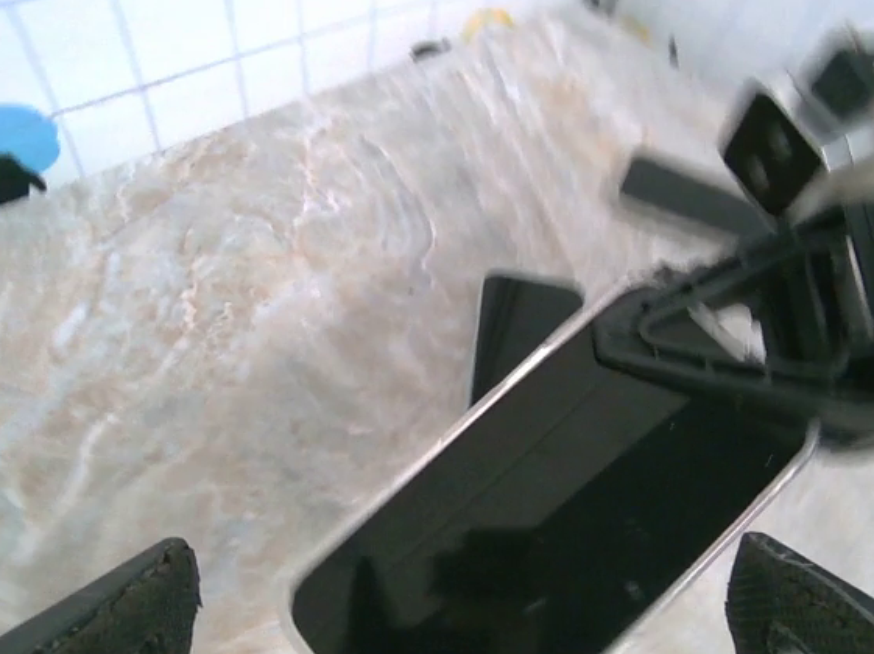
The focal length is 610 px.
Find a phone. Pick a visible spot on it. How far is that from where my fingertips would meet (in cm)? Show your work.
Where the fingertips would meet: pixel (463, 569), depth ≈ 9.6 cm
Phone: pixel (578, 489), depth ≈ 17.0 cm
Ahead = object depth - fingertip depth = 17.0 - 9.6 = 7.4 cm
Right of the fingertips ≈ 3.3 cm
Down from the fingertips ≈ 0.3 cm
Distance = sqrt(ahead^2 + right^2 + down^2) = sqrt(7.4^2 + 3.3^2 + 0.3^2) = 8.1 cm
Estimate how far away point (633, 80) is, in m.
0.594
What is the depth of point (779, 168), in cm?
21.6
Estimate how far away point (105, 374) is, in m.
0.355
